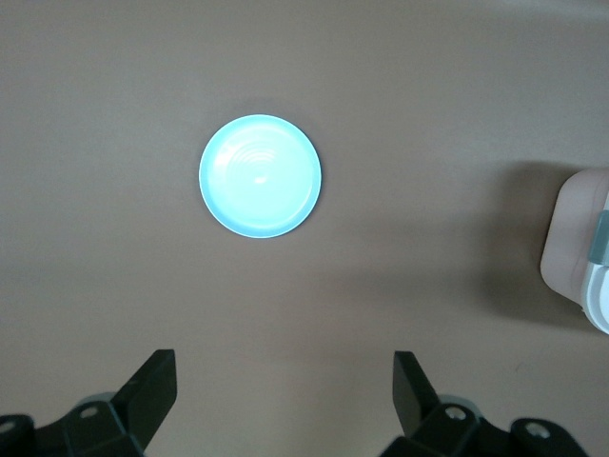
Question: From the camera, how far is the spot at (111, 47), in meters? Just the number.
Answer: 0.553

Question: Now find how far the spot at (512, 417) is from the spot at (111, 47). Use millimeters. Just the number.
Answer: 883

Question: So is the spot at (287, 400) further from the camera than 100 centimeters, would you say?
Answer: no

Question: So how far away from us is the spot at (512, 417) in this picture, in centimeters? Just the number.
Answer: 62.5

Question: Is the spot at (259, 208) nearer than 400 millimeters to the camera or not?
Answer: no

